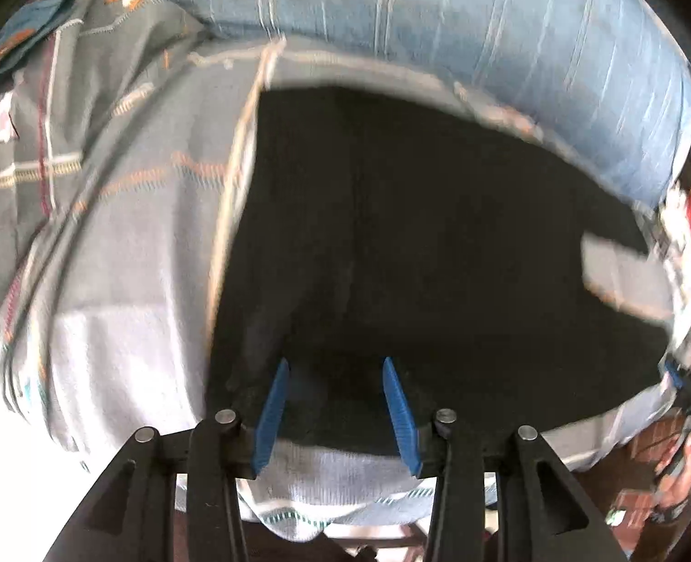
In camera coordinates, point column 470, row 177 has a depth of 19.8 centimeters.
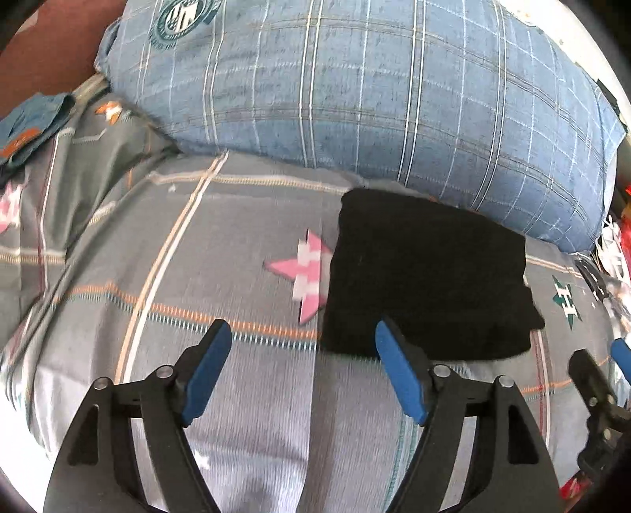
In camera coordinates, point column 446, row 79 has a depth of 23.2 centimeters.
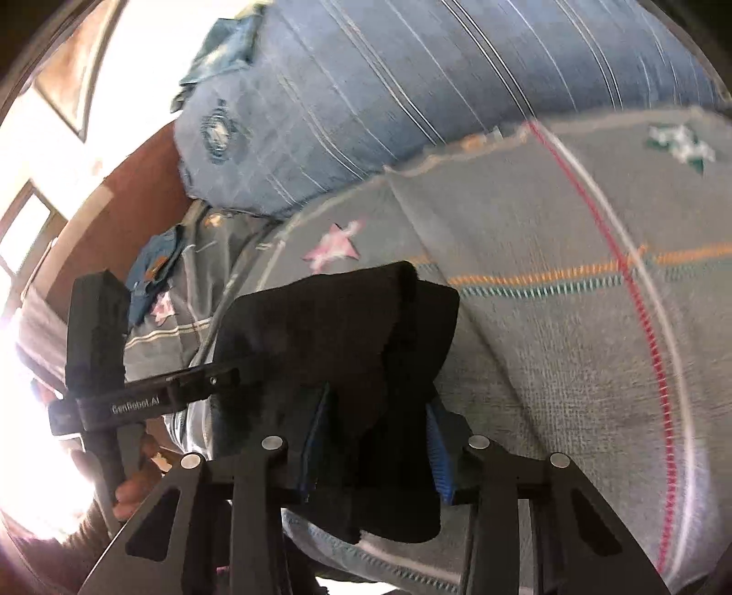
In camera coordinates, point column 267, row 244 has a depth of 52.1 centimeters.
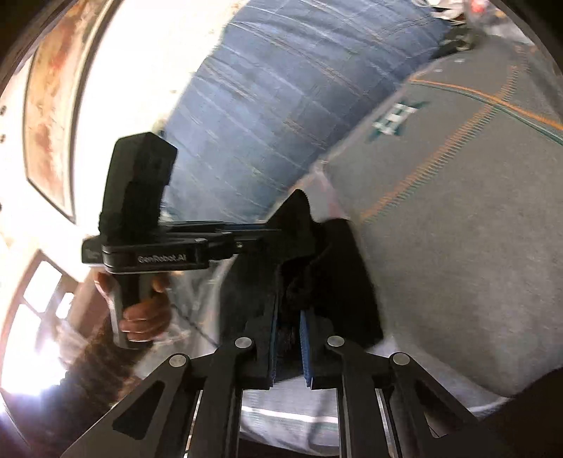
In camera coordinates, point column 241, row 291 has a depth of 24.1 centimeters.
